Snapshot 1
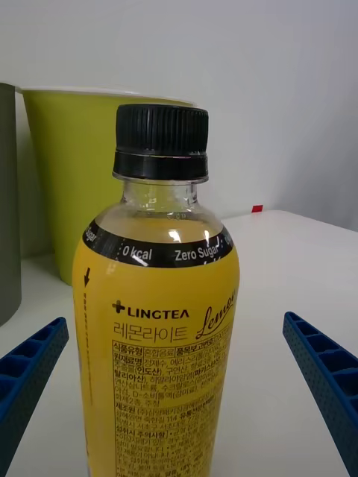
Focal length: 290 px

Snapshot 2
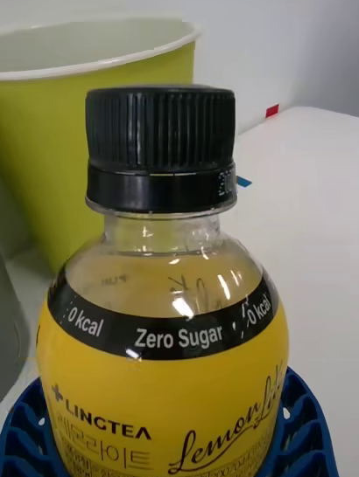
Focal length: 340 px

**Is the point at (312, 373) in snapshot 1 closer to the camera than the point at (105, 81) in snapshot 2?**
Yes.

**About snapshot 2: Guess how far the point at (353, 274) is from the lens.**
About 14.4 inches.

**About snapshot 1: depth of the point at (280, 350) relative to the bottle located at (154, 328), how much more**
About 7.8 inches.

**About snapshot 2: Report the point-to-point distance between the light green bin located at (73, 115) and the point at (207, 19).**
About 14.9 inches.

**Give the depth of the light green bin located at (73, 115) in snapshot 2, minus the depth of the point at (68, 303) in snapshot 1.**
-5.1 inches.

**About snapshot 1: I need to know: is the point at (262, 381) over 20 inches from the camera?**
No.

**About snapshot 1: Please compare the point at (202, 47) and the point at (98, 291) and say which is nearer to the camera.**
The point at (98, 291).

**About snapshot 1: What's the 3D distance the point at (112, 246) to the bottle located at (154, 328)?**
About 1.1 inches.

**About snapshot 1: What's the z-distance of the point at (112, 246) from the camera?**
About 3.5 inches.

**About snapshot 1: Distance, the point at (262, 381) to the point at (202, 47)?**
About 21.6 inches.

